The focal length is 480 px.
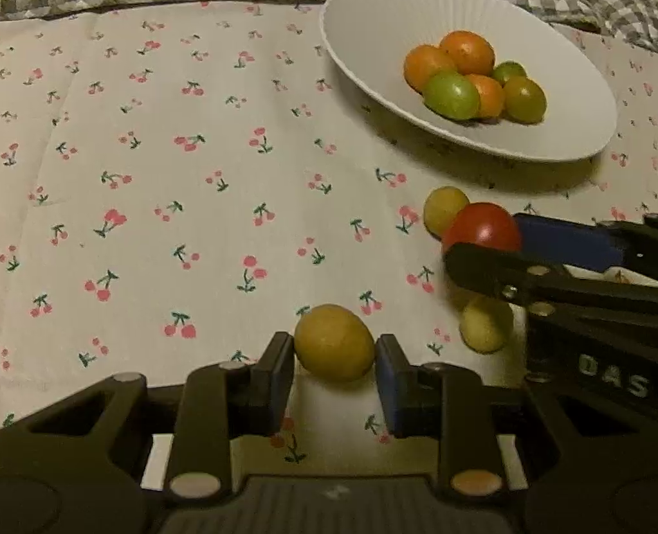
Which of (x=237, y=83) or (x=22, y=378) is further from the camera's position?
(x=237, y=83)

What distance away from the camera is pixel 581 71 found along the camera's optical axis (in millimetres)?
310

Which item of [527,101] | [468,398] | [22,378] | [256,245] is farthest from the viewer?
[527,101]

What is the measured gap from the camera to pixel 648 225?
17.9 centimetres

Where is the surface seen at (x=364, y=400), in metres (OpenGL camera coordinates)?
(0.014, -0.055, -0.194)

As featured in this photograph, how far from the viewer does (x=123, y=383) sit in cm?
9.4

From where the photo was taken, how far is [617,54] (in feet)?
1.268

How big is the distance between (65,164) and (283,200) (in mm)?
128

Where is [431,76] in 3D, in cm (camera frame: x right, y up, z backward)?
(6.4, 11.9, -27.9)

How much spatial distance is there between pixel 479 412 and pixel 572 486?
0.028 m

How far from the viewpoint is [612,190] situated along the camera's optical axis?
29.0cm

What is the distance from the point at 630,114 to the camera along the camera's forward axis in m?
0.355

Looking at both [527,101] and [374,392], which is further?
[527,101]

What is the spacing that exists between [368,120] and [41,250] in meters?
0.203

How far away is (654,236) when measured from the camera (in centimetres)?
16.2

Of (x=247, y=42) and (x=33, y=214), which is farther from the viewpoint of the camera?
(x=247, y=42)

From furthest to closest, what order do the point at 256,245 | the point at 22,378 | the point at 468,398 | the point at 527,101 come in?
the point at 527,101 → the point at 256,245 → the point at 22,378 → the point at 468,398

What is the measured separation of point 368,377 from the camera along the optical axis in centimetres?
19.9

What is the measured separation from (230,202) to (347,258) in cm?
6.6

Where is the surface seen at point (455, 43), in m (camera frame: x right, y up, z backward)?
(0.086, 0.152, -0.294)

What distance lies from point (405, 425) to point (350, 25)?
0.887ft

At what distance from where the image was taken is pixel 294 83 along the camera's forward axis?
29.4 cm

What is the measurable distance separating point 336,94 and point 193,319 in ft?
0.574
